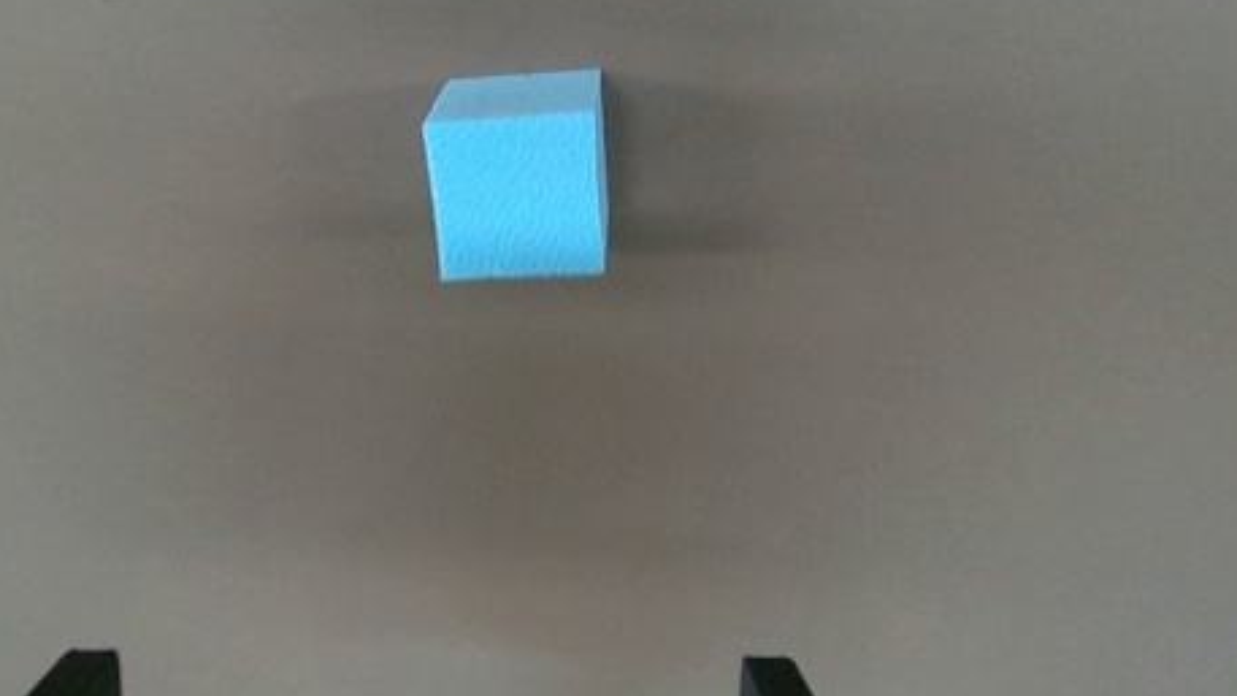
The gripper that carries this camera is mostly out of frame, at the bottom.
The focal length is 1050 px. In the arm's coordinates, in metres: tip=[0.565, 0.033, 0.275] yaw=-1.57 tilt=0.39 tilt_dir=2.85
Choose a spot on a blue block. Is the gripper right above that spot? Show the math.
Blue block: pixel (521, 177)
Spot straight below the gripper: (540, 181)
Error right in the picture ≈ -0.007 m
Error up in the picture ≈ 0.001 m
Picture right, in the arm's axes = (cos(yaw), sin(yaw)) = (cos(-1.57), sin(-1.57)) = (0.001, -1.000)
Picture up, in the arm's axes = (-sin(yaw), cos(yaw)) = (1.000, 0.001)
Move = error right · picture right + error up · picture up = -0.007 · (0.001, -1.000) + 0.001 · (1.000, 0.001) = (0.001, 0.007) m
New position = tip + move = (0.565, 0.033) + (0.001, 0.007) = (0.566, 0.040) m
Distance to move = √(0.001² + 0.007²) = 0.007 m
Lined up (within 0.02 m)? 0.007 < 0.02, so yes
